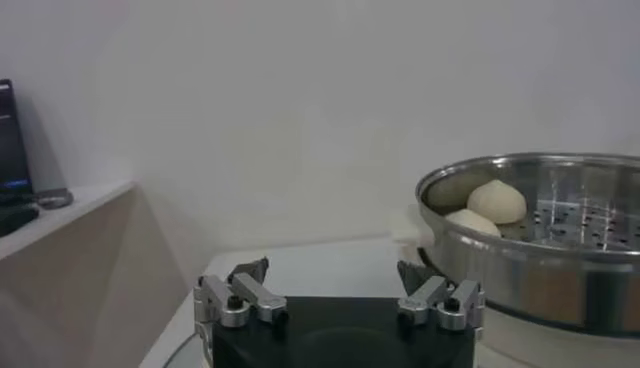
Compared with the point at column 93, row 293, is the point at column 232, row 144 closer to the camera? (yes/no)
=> Yes
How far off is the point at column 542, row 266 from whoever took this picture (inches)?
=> 9.9 inches
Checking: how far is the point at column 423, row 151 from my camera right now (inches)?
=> 28.0 inches
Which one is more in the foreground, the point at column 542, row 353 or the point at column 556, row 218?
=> The point at column 542, row 353
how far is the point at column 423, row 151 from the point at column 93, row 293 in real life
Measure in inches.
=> 36.4 inches
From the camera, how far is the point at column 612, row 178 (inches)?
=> 16.3 inches
